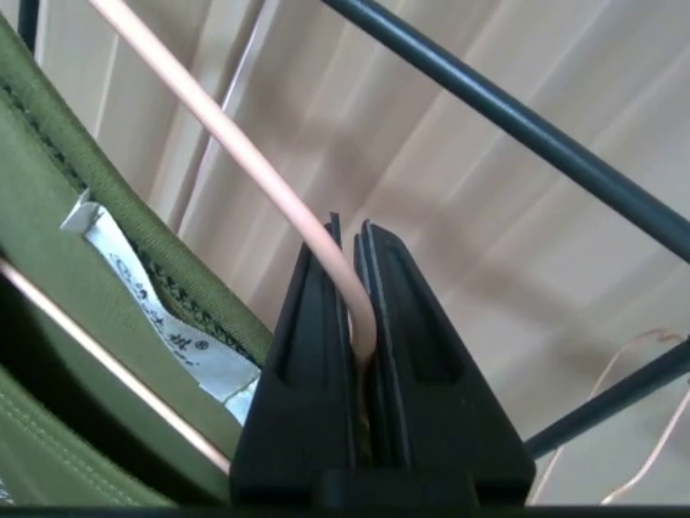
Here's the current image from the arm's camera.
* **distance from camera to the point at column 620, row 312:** 68.8 cm
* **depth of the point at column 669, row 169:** 55.8 cm
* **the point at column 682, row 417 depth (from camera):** 75.9 cm
